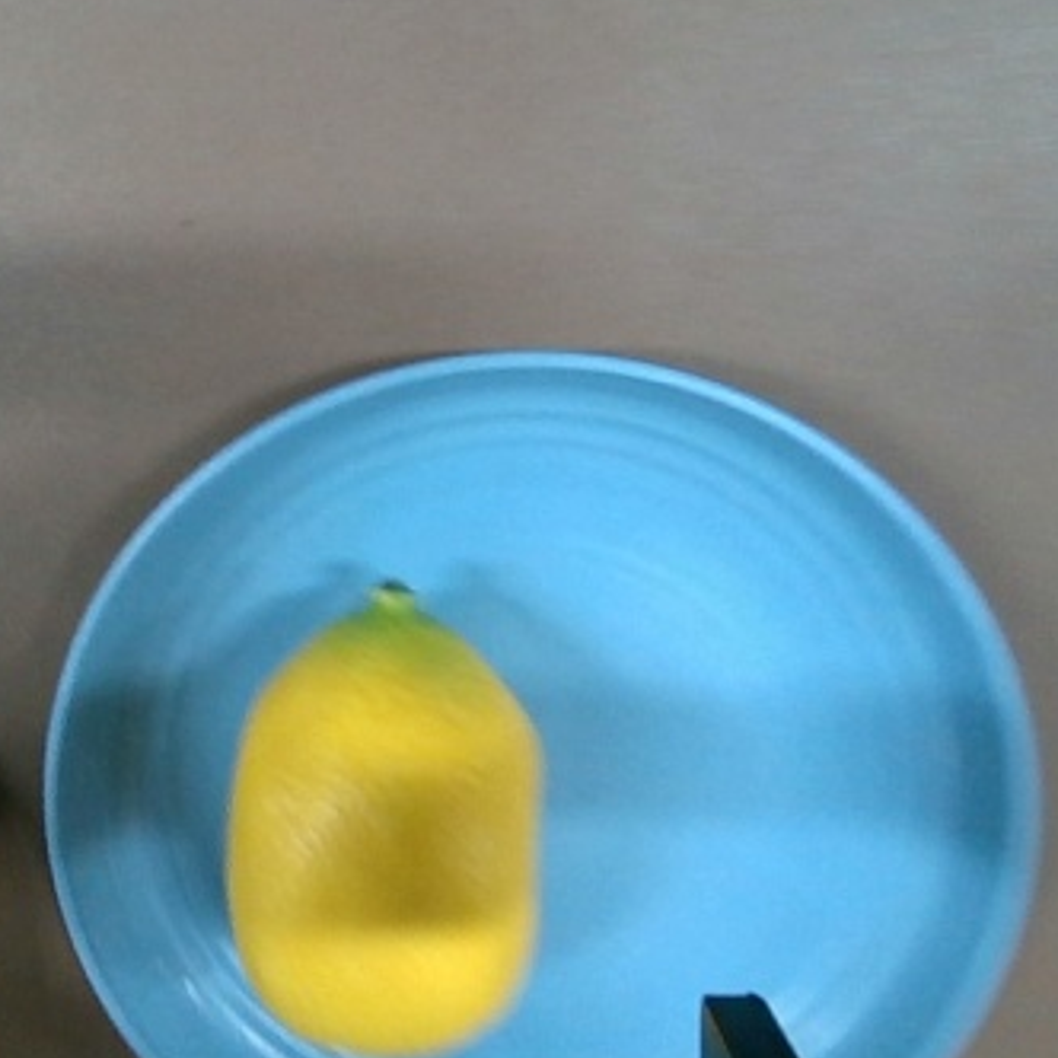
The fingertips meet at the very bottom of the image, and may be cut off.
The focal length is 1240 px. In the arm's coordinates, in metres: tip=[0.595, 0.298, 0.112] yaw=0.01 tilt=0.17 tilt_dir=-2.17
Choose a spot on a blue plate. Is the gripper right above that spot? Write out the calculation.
Blue plate: at (782, 721)
Going straight down, the gripper lands at: (383, 846)
Error right in the image ≈ 0.076 m
Error up in the image ≈ 0.004 m
Image right, in the arm's axes = (cos(yaw), sin(yaw)) = (cos(0.01), sin(0.01)) = (1.000, 0.010)
Image up, in the arm's axes = (-sin(yaw), cos(yaw)) = (-0.010, 1.000)
Move = error right × image right + error up × image up = 0.076 × (1.000, 0.010) + 0.004 × (-0.010, 1.000) = (0.076, 0.005) m
New position = tip + move = (0.595, 0.298) + (0.076, 0.005) = (0.671, 0.303) m
Length of the move = √(0.076² + 0.005²) = 0.076 m
Lined up (within 0.02 m)? 0.076 ≥ 0.02, so no
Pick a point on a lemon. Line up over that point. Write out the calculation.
Lemon: at (387, 836)
Going straight down, the gripper lands at: (383, 846)
Error right in the image ≈ 0.001 m
Error up in the image ≈ 0.001 m
Image right, in the arm's axes = (cos(yaw), sin(yaw)) = (cos(0.01), sin(0.01)) = (1.000, 0.010)
Image up, in the arm's axes = (-sin(yaw), cos(yaw)) = (-0.010, 1.000)
Move = error right × image right + error up × image up = 0.001 × (1.000, 0.010) + 0.001 × (-0.010, 1.000) = (0.001, 0.001) m
New position = tip + move = (0.595, 0.298) + (0.001, 0.001) = (0.596, 0.299) m
Length of the move = √(0.001² + 0.001²) = 0.001 m
Lined up before moving (within 0.02 m)? 0.001 < 0.02, so yes
